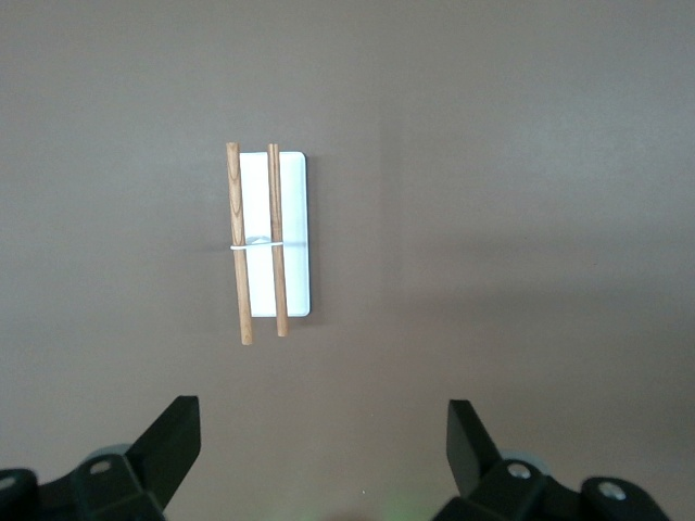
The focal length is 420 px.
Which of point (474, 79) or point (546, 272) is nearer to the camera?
point (474, 79)

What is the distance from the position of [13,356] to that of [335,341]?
1.657 feet

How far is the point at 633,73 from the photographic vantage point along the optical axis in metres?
0.575

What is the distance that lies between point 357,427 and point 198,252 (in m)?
0.366

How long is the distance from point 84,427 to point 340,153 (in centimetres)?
59.4

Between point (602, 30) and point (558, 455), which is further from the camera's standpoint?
point (558, 455)

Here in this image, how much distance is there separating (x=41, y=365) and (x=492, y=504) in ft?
2.520

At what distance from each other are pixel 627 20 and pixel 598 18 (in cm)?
3.8

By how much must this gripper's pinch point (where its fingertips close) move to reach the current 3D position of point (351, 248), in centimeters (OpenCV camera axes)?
(1.1, -8.7, 45.5)

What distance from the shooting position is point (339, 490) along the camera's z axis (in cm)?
68.3

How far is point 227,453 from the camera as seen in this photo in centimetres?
67.5

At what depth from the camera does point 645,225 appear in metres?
0.607

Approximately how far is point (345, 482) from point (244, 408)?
204 millimetres

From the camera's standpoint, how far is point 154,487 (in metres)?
0.120

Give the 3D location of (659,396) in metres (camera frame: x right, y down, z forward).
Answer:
(0.479, 0.204, 0.646)

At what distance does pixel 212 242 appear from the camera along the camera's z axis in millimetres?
622

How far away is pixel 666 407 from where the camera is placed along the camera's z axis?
2.128ft

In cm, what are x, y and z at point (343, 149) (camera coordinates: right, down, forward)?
(-1.0, -16.5, 59.8)

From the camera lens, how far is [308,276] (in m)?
0.623

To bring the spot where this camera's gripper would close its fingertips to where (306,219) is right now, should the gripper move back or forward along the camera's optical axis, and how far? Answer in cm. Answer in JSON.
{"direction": "forward", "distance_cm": 44.7}

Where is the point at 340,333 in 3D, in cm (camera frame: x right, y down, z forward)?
(-1.6, 10.4, 64.1)

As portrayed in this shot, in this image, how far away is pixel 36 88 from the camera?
0.591m

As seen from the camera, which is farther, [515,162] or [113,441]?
[113,441]

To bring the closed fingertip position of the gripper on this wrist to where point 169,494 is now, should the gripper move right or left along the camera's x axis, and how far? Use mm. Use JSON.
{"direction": "left", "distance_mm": 45}

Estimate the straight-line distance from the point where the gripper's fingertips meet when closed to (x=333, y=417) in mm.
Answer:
529
